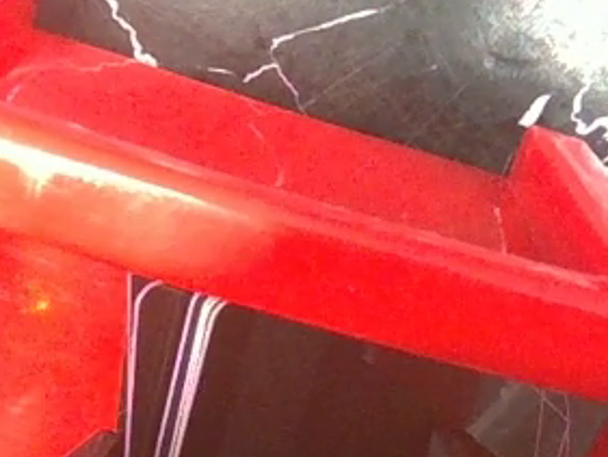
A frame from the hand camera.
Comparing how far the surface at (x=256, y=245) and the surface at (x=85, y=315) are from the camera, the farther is the surface at (x=85, y=315).
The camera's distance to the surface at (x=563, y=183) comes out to 13.3 centimeters.
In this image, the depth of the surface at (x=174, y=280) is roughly 9.3 centimeters.
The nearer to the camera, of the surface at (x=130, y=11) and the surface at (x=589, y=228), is the surface at (x=589, y=228).
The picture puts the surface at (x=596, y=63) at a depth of 15.2 centimeters.
